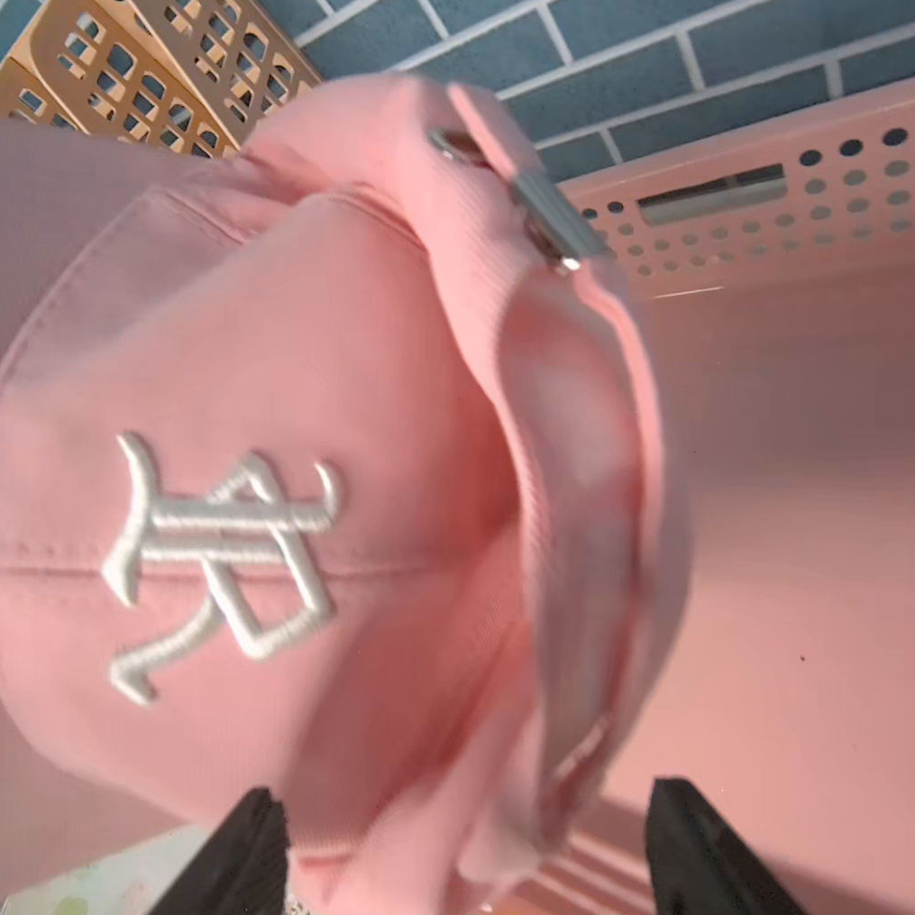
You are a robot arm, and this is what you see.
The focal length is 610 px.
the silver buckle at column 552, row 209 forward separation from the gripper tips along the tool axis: 0.045 meters.
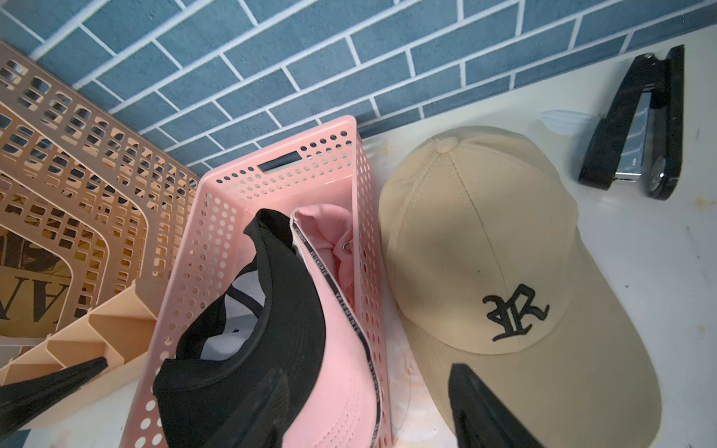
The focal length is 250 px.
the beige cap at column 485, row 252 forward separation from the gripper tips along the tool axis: 0.101 meters.
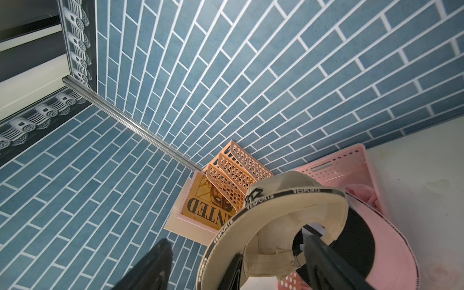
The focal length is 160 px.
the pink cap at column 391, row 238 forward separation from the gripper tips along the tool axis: 0.115 meters.
